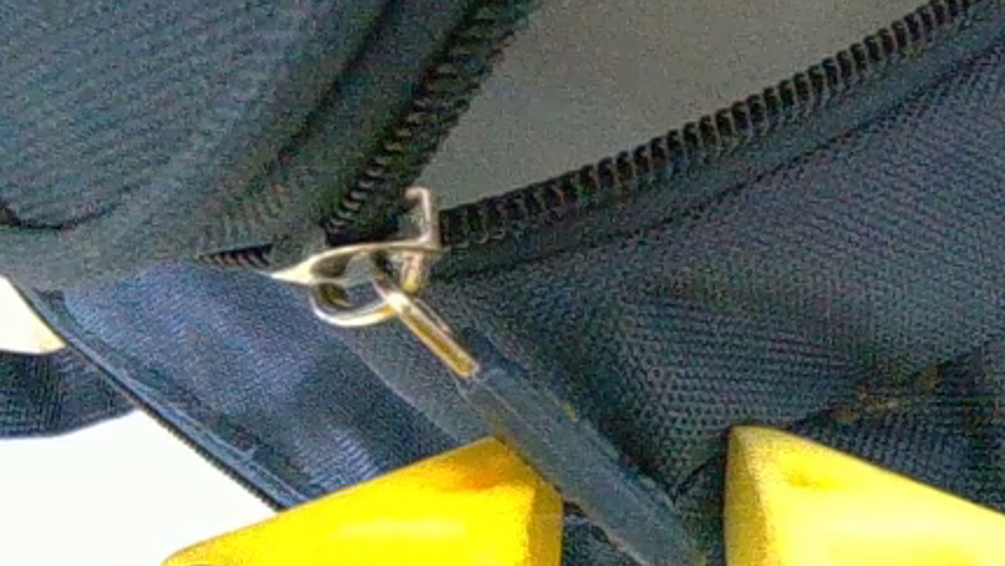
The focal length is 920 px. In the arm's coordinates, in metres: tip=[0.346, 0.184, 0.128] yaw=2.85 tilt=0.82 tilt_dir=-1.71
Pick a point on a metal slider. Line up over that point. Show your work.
Metal slider: pixel (368, 274)
Going straight down, the gripper lands at: (644, 475)
Gap right in the image ≈ -0.019 m
Gap up in the image ≈ 0.016 m
Image right, in the arm's axes = (cos(yaw), sin(yaw)) = (cos(2.85), sin(2.85)) = (-0.958, 0.287)
Image up, in the arm's axes = (-sin(yaw), cos(yaw)) = (-0.287, -0.958)
Move = gap right × image right + gap up × image up = -0.019 × (-0.958, 0.287) + 0.016 × (-0.287, -0.958) = (0.014, -0.021) m
Goal = tip + move = (0.346, 0.184) + (0.014, -0.021) = (0.360, 0.163) m
Distance to move = √(0.014² + (-0.021)²) = 0.025 m
Lined up before moving (within 0.02 m)? 0.025 ≥ 0.02, so no
